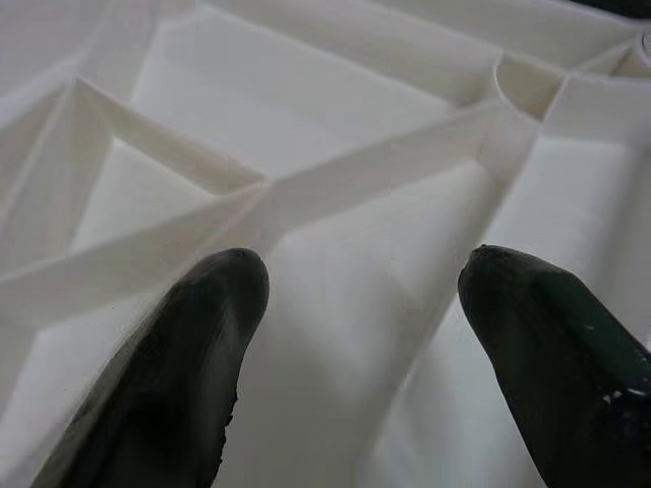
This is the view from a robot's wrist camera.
Quick one: depth of the spot at x=514, y=308? (Unit: cm) Its depth is about 7.4 cm.
Find which of the spot at x=217, y=297 and the spot at x=461, y=179 lies farther from the camera. That would be the spot at x=461, y=179.
Depth estimate for the spot at x=381, y=281, please. (Unit: cm) Depth: 15.5 cm.
What's the range from the camera to the spot at x=411, y=85? (Unit: cm) Around 19.2 cm.
What's the length of the vector from the spot at x=411, y=85 to the spot at x=47, y=353? (Unit: cm) It comes to 18.5 cm.
